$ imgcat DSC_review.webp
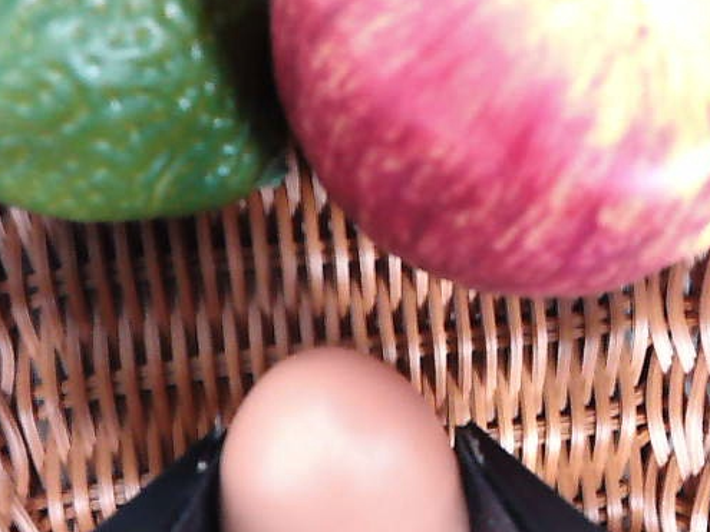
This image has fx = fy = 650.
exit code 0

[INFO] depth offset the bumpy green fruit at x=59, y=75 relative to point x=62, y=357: -5.4 centimeters.
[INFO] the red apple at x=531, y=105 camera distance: 5.7 centimeters.
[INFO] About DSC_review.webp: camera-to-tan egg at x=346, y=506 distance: 9.5 centimeters.
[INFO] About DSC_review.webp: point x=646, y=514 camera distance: 13.8 centimeters.
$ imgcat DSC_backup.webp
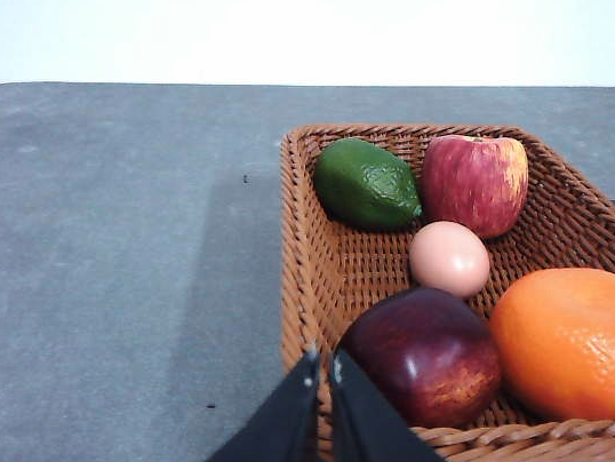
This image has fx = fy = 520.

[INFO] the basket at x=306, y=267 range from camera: 24.4 centimeters.
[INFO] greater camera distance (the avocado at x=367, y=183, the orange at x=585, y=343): The avocado.
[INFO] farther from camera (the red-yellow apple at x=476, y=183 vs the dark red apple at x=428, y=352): The red-yellow apple.
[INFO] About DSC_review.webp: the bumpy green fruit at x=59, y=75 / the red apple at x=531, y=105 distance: 5.3 centimeters.
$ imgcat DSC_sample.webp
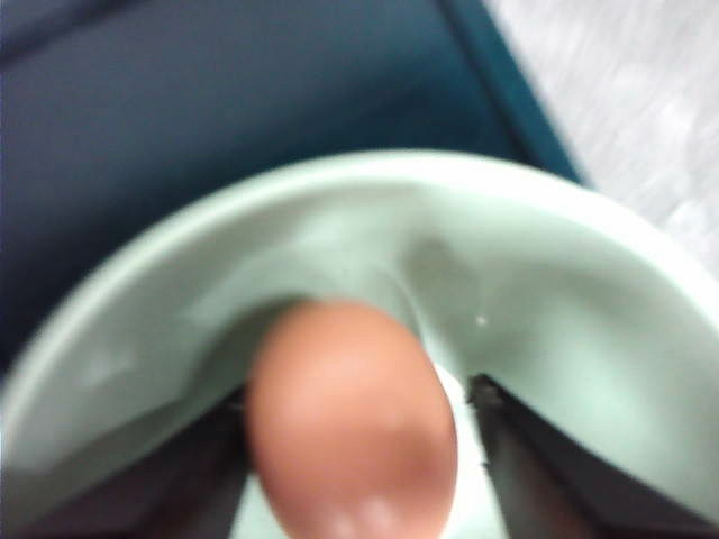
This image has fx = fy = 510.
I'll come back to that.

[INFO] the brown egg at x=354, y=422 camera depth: 9.6 centimeters.
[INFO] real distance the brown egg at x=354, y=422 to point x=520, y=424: 3.2 centimeters.
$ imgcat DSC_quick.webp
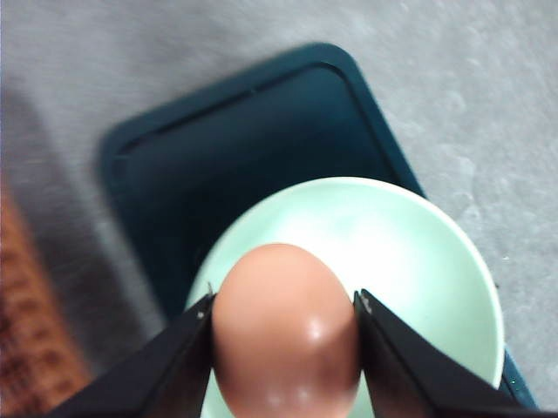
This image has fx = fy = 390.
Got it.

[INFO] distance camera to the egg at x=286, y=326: 10.2 centimeters.
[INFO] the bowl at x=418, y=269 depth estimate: 20.5 centimeters.
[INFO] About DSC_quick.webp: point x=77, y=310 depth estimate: 21.4 centimeters.
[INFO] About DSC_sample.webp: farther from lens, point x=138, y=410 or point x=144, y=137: Point x=144, y=137.
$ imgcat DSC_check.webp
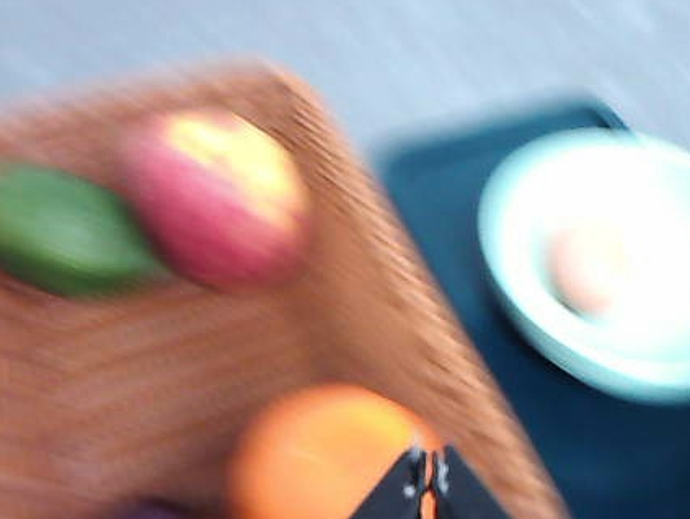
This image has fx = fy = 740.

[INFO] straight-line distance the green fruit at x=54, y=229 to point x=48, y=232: 0.3 centimeters.
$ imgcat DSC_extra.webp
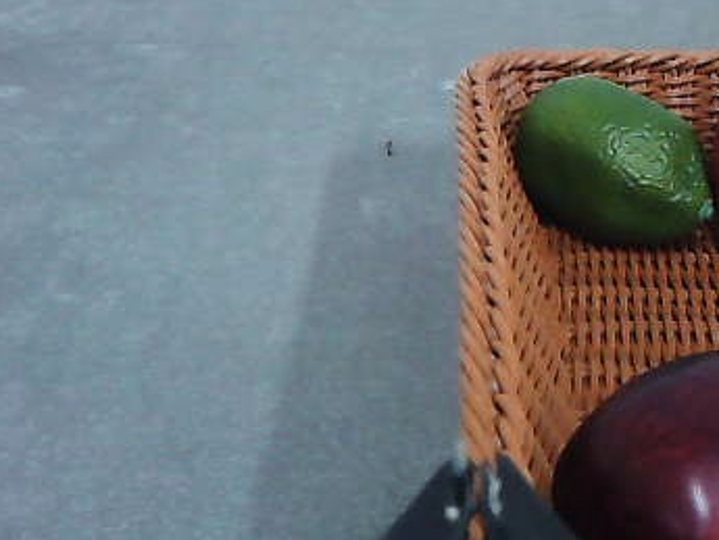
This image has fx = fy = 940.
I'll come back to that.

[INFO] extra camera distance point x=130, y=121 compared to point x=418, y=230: 10.2 centimeters.
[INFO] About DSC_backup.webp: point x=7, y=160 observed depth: 49.1 centimeters.
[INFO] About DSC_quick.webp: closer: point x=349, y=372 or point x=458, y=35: Point x=349, y=372.
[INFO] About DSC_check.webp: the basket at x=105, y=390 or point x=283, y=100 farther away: Point x=283, y=100.
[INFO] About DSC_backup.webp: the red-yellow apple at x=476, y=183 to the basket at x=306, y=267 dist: 14.1 centimeters.
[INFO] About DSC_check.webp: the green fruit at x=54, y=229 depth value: 34.1 centimeters.
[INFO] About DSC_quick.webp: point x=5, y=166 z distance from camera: 22.3 centimeters.
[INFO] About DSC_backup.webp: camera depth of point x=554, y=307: 21.4 centimeters.
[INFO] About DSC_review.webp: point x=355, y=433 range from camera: 9.7 centimeters.
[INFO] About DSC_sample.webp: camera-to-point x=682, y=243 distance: 14.7 centimeters.
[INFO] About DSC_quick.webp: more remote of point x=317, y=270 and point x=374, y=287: Point x=374, y=287.
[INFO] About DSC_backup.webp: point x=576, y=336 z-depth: 20.1 centimeters.
